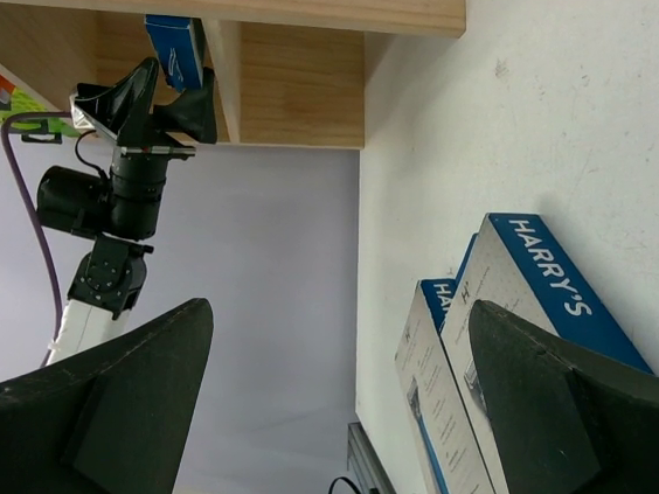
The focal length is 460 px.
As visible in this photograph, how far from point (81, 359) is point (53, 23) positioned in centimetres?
59.8

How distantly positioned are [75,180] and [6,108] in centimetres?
17.8

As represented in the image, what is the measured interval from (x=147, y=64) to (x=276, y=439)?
2.188 ft

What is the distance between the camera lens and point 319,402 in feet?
2.779

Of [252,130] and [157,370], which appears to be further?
[252,130]

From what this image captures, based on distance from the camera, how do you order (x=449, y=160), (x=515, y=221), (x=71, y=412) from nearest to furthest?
(x=71, y=412), (x=515, y=221), (x=449, y=160)

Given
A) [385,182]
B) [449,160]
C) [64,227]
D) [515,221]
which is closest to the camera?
[515,221]

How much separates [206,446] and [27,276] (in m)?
0.416

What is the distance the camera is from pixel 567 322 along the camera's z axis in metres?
0.206

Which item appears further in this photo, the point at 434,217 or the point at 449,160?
the point at 434,217

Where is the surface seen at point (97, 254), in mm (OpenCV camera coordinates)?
(-247, 7, 494)

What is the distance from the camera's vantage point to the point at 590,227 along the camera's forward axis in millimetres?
228

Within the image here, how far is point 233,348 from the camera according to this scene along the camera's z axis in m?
0.817

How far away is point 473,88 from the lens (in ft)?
1.175

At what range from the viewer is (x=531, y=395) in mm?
98

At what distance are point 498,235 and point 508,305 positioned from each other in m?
0.039

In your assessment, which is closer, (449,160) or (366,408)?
(449,160)

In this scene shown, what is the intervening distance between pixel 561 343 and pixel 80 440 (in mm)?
95

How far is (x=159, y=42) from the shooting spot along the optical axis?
1.279ft

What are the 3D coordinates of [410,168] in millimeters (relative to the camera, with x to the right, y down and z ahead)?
(92, -88, 514)

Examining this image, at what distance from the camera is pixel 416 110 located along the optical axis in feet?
1.630

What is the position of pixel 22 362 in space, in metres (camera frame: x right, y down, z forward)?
(-0.504, 0.190, 0.764)

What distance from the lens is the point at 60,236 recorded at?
2.494ft
